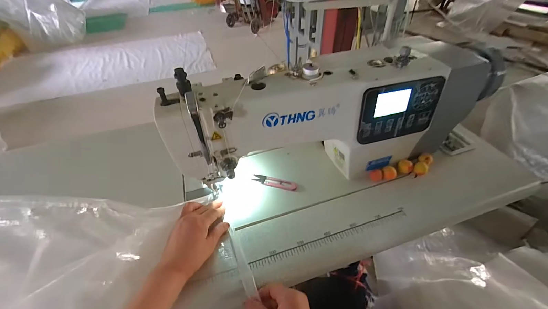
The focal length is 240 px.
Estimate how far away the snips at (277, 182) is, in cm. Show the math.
Endpoints: (252, 177), (297, 188)
True size ≈ 9.8 cm
Apparent size = √((297 - 252)² + (188 - 177)²) = 46 px
Distance from the camera = focal length · true size / apparent size = 240 · 9.8 / 46 = 51.1 cm
